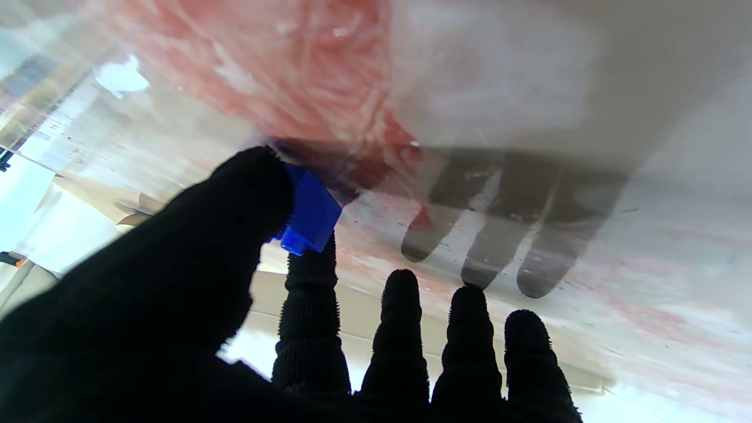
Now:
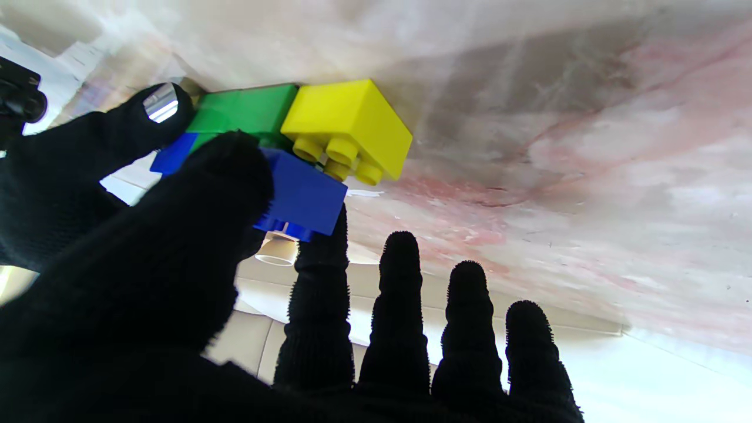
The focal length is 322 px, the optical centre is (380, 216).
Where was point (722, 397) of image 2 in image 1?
out of view
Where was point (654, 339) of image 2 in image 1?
[649, 399]
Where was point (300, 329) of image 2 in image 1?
on the gripper
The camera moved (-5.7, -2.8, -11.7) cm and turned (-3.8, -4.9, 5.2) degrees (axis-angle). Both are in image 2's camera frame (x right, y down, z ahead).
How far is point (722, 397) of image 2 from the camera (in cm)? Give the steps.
In image 1: out of view, so can't triangulate
Depth ~ 33.5 cm
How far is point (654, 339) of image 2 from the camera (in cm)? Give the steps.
In image 1: (649, 399)
Lens distortion: small
Without the rotation = (649, 399) rotated by (3.8, 4.9, -5.2) degrees = (705, 358)
Shift in x = 705 - 654 = 51 px
Pixels from centre = 705 - 380 = 325 px
Depth = (focal length * move right - pixels from centre * move ahead) / shift = (322 * (-5.7) - 325 * (-11.7)) / 51 = (-1835.4 - (-3802.5)) / 51 = 1967.1 / 51 = 38.6 cm
